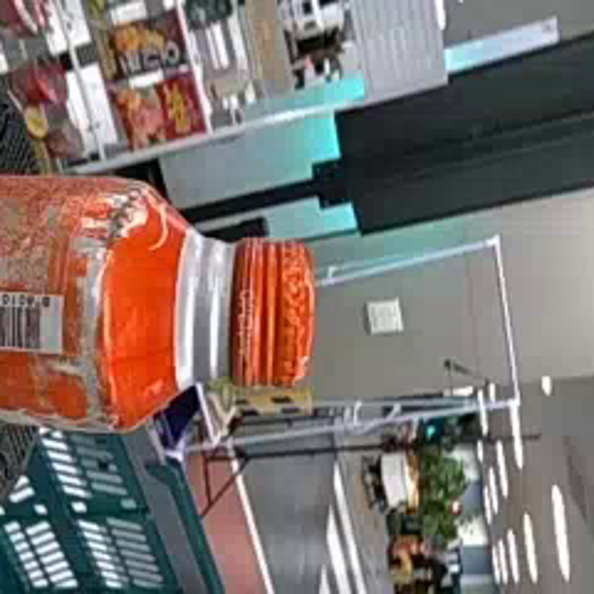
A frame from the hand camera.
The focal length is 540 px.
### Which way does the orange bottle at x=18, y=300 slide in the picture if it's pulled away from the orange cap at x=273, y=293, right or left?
Left.

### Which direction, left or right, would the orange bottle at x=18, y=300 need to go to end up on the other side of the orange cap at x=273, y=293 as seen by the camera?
Right.

